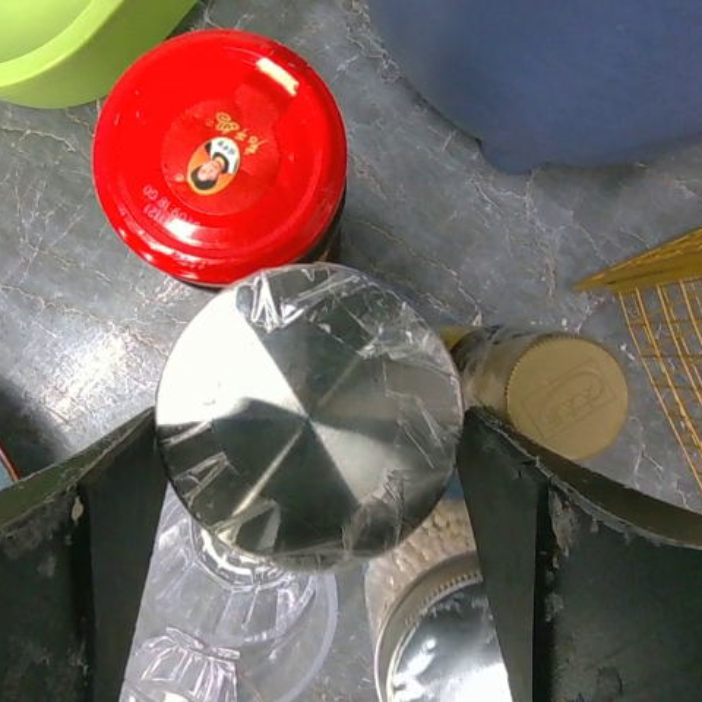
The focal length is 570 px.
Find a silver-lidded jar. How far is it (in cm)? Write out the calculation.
Pixel: (307, 417)
Edges: (176, 345), (443, 490)
Apparent size = √((443 − 176)² + (490 − 345)²) = 304 px
Physical size ≈ 6.7 cm
Distance from the camera = focal length × physical size / apparent size = 570 × 6.7 / 304 = 12.6 cm
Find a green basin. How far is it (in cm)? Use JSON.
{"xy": [16, 35], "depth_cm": 28.0}
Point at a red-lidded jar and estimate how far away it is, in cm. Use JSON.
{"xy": [221, 154], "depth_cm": 14.4}
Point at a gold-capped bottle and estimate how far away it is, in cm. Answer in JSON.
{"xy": [566, 392], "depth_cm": 12.7}
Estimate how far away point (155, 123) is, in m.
0.145
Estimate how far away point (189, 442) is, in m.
0.126
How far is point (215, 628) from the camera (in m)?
0.280
